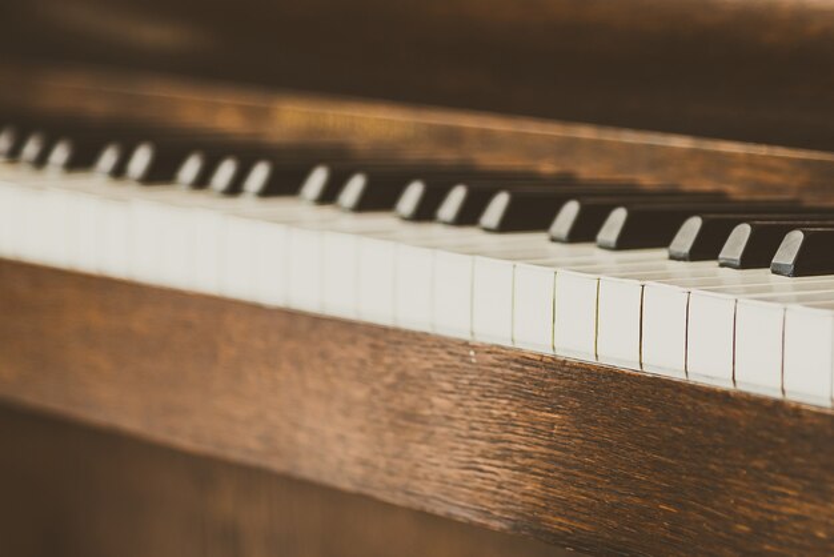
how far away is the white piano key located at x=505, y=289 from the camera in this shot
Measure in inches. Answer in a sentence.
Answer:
The distance from the camera to the white piano key located at x=505, y=289 is 19.7 inches.
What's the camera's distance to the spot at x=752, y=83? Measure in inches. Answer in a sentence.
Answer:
The spot at x=752, y=83 appears at a camera distance of 22.0 inches.
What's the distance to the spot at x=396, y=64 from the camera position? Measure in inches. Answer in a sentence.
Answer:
Along the camera's viewing axis, the spot at x=396, y=64 is 26.3 inches out.
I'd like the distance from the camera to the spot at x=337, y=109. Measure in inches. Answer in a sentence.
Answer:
The photo places the spot at x=337, y=109 at a depth of 27.2 inches.
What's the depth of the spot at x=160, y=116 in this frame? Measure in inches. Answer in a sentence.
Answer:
Seen from the camera, the spot at x=160, y=116 lies at a depth of 29.4 inches.
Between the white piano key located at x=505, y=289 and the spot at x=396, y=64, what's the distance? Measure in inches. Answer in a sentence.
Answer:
The vector from the white piano key located at x=505, y=289 to the spot at x=396, y=64 has a length of 7.2 inches.
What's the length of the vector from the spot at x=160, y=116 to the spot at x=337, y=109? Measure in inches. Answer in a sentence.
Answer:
Taking depth into account, the spot at x=160, y=116 and the spot at x=337, y=109 are 3.4 inches apart.
